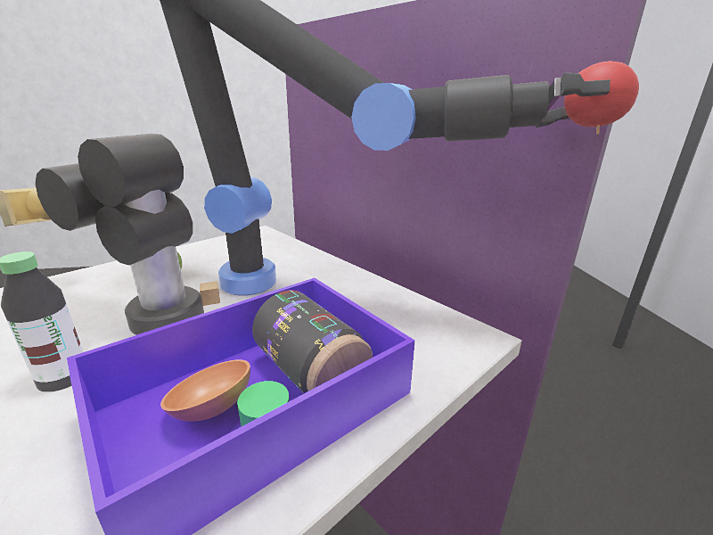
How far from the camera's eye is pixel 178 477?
0.897 feet

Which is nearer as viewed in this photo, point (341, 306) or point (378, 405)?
point (378, 405)

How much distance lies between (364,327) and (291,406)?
16.9 cm

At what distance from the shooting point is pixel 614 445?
1511 mm

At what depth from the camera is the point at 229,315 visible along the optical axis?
1.565 ft

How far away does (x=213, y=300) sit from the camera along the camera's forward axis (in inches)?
24.63

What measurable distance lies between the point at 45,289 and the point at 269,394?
27.4cm

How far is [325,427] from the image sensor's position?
36.4 cm

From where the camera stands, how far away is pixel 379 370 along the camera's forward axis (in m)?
0.39

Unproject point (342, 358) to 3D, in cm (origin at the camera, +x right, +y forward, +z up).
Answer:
(-1.4, 39.2, -9.5)

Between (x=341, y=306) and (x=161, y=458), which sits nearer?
(x=161, y=458)

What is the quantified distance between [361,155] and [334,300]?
1.376 feet

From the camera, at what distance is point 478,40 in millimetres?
570

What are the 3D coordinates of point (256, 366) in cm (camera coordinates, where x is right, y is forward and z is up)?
(-12.8, 48.1, -12.7)

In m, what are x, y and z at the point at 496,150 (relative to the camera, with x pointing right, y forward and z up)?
(0.223, 0.596, 0.186)

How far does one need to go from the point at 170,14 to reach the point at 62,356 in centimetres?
46.4

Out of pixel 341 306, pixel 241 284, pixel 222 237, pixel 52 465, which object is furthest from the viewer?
pixel 222 237

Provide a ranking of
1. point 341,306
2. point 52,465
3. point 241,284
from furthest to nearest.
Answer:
point 241,284 > point 341,306 > point 52,465

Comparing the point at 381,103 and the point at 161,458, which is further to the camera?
the point at 381,103

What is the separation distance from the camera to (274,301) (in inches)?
18.18

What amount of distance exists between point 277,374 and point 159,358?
13.7 centimetres

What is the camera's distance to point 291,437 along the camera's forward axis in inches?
13.29

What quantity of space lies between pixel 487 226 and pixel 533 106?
251 mm
